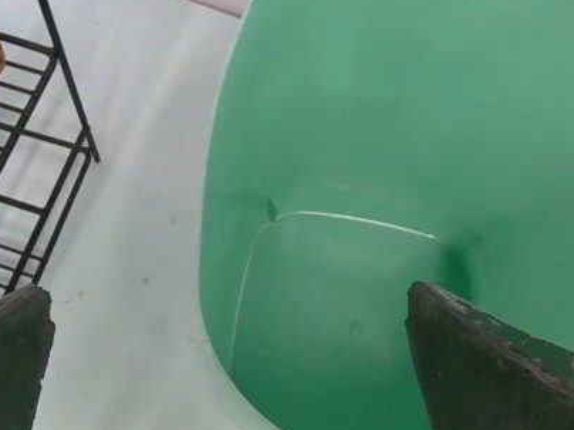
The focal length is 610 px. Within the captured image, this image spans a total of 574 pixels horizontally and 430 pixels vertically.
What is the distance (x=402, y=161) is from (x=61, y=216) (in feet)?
0.810

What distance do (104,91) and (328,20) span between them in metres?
0.279

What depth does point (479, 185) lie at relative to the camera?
389mm

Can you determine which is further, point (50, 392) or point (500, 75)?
point (50, 392)

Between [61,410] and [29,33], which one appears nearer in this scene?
[61,410]

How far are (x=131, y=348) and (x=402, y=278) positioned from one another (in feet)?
0.666

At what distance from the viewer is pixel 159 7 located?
53.4 centimetres

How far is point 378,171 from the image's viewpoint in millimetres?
404

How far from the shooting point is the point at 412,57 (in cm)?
30.7

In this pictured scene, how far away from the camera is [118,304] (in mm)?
429

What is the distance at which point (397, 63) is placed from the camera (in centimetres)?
31.0

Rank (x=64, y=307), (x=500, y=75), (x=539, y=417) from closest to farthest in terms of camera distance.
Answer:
(x=539, y=417) → (x=500, y=75) → (x=64, y=307)

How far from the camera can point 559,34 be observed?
0.289 metres

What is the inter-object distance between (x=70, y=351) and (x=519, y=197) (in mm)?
308

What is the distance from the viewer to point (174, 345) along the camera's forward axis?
1.388 feet

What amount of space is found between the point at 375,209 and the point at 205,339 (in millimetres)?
156

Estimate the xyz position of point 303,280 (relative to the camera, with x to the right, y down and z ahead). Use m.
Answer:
(0.011, 0.048, 0.450)

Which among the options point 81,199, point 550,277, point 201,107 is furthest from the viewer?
point 201,107

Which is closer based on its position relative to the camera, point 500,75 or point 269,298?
point 500,75

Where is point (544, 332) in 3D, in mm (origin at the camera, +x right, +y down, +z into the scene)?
(144, 66, 356)

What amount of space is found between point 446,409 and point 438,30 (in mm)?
212

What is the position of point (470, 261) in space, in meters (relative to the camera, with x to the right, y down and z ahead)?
(0.132, 0.034, 0.455)

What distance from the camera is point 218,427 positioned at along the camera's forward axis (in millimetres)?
406
